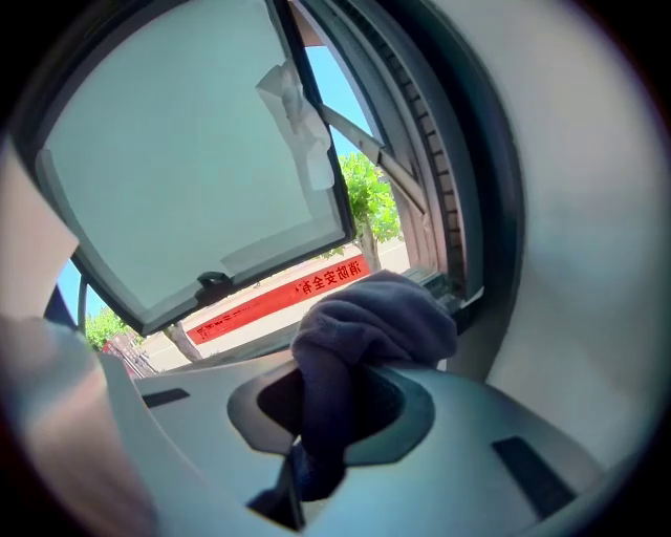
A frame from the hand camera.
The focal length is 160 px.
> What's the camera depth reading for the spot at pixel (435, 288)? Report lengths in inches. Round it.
5
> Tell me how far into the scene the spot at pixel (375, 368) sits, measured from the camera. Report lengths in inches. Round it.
3
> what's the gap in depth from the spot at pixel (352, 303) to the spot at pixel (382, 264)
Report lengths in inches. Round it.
147
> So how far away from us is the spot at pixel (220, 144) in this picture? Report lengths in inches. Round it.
9
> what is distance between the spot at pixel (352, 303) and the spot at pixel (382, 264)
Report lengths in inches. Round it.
154
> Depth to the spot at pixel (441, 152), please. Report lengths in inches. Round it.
3
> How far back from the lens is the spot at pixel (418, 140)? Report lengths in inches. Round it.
4
